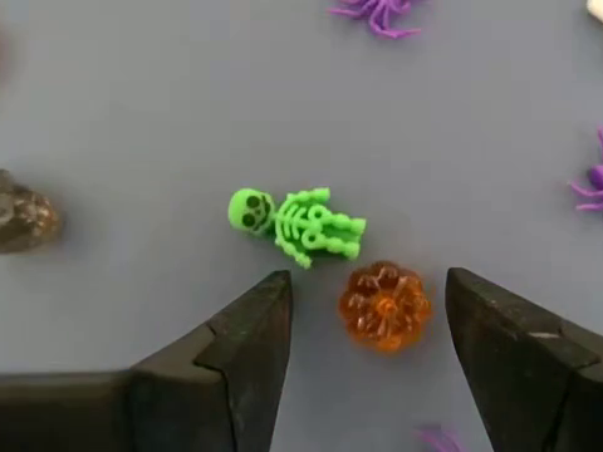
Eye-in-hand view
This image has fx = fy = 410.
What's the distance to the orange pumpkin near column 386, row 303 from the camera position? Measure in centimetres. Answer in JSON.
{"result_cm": 10.1}
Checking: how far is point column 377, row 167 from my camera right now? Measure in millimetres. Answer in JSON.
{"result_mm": 114}
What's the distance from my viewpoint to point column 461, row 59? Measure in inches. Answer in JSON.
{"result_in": 4.6}
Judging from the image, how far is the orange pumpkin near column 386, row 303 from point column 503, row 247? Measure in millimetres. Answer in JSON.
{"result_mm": 39}
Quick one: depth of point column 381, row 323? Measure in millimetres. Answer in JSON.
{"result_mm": 101}
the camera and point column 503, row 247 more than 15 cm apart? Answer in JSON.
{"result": false}
